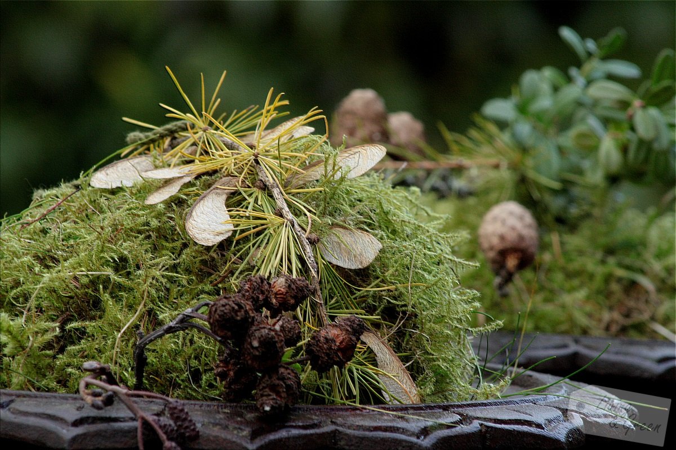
Measure how much further back the spot at (x=106, y=269) is relative to the cluster of alder cones @ (x=272, y=340). Use a full sentence.
Answer:
The additional distance from the camera to the spot at (x=106, y=269), beyond the cluster of alder cones @ (x=272, y=340), is 55 mm.
Give me the range from the camera to the spot at (x=265, y=201). Tell me briefly.
Answer:
The spot at (x=265, y=201) sits 348 mm from the camera.
Give the depth of the spot at (x=69, y=304) relative to the camera. Use a full sentence.
Answer:
The spot at (x=69, y=304) appears at a camera distance of 332 mm.
